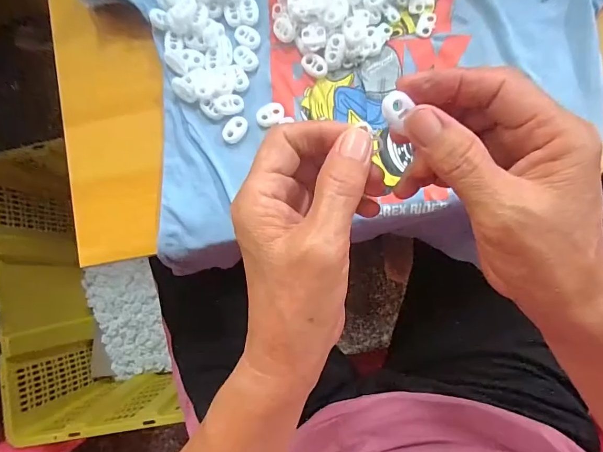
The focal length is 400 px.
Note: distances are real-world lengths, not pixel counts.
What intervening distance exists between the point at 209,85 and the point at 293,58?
71 millimetres

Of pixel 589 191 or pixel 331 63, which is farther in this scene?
pixel 331 63

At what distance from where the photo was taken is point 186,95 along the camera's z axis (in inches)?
12.59

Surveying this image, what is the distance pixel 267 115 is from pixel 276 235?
15.5 centimetres

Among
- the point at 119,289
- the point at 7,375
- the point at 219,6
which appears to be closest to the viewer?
the point at 219,6

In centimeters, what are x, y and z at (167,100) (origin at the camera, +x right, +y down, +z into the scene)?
(-10.9, -10.2, 32.5)

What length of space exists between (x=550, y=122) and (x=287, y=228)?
12.6 centimetres

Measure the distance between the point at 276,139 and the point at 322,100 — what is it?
5.10 inches

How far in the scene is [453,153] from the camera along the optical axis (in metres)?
0.183

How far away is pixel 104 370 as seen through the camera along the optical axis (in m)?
0.813

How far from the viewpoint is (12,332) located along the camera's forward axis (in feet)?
2.116

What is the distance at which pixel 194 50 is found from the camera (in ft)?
1.071

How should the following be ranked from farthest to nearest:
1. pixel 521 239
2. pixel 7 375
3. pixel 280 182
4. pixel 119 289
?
pixel 119 289 > pixel 7 375 > pixel 280 182 > pixel 521 239

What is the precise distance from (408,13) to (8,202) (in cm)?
71.2

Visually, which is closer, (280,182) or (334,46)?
(280,182)

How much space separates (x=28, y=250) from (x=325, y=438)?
63.3 centimetres

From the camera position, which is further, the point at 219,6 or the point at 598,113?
the point at 219,6

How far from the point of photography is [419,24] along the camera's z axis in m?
0.314

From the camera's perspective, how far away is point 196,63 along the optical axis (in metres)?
0.323

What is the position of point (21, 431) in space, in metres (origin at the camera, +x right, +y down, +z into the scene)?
(-0.447, 0.328, 0.618)

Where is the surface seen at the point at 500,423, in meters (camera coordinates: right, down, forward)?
(0.169, 0.169, 0.332)

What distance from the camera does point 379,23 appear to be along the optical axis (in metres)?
0.314

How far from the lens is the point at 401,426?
0.330m
